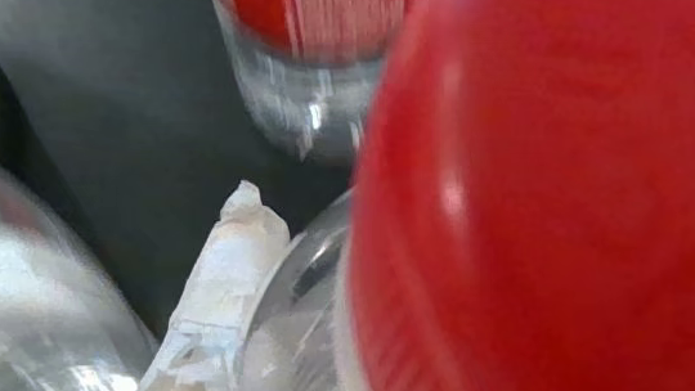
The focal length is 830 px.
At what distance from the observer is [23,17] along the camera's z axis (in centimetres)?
30.6

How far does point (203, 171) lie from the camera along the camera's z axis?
0.28 metres

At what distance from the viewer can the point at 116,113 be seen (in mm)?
290

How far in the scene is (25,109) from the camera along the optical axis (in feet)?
0.95
